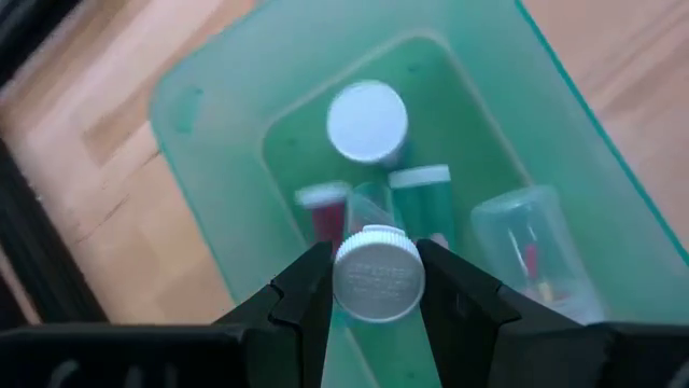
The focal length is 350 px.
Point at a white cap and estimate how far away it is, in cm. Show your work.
Position in the image: (367, 112)
Opposite edges: (327, 121), (407, 121)
Apparent size = 407 - 327 = 80 px
True size: about 2.9 cm
Distance = focal length * true size / apparent size = 350 * 2.9 / 80 = 12.7 cm
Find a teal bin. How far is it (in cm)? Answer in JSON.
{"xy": [503, 124], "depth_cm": 17.1}
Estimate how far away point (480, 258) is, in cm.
17.1
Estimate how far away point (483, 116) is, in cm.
17.3
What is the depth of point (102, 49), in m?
0.227
